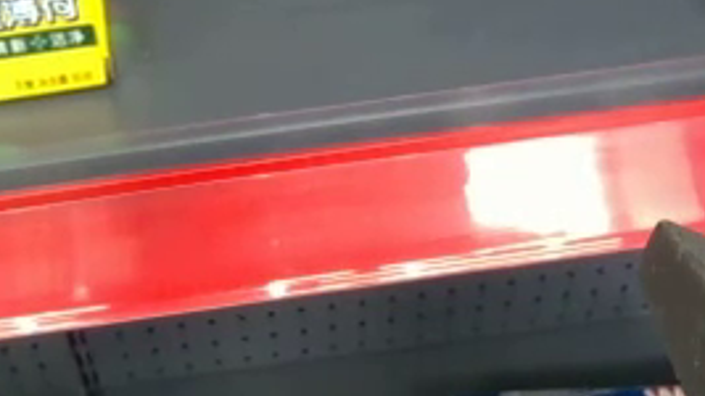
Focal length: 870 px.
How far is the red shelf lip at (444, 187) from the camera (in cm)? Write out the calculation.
Physical size ≈ 4.0 cm
Endpoints: (437, 136), (456, 270)
Size in pixels = √((456 − 437)² + (270 − 136)²) = 135 px
Depth = focal length × physical size ÷ size in pixels = 870 × 4.0 ÷ 135 = 25.8 cm
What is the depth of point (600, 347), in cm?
69.1
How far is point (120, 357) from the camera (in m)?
0.69
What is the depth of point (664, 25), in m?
0.29
